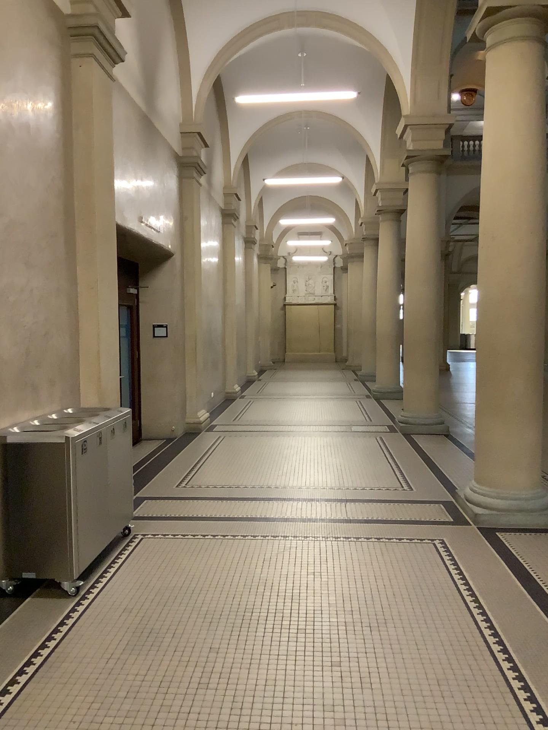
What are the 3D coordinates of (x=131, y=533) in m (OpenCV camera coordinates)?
(-1.10, 1.37, 4.70)

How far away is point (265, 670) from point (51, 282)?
3.17 m

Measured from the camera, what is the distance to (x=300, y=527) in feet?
15.8

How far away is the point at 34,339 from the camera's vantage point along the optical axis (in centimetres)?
437

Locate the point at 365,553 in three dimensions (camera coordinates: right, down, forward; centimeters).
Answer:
(66, 139, 430)

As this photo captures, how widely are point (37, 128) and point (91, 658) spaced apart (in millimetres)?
3433

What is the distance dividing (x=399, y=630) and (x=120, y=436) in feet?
7.40

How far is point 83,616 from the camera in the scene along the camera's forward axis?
3426 millimetres

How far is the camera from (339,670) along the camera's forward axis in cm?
288

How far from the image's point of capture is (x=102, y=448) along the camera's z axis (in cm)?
411

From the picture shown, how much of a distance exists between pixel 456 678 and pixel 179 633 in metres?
1.41

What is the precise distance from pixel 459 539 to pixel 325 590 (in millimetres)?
1361

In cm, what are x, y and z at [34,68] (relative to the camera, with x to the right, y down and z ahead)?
(-166, -201, 422)

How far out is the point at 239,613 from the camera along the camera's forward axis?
136 inches

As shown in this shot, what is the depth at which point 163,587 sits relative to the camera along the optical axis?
378cm

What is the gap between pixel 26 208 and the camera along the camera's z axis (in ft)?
13.8

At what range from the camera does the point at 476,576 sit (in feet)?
12.8
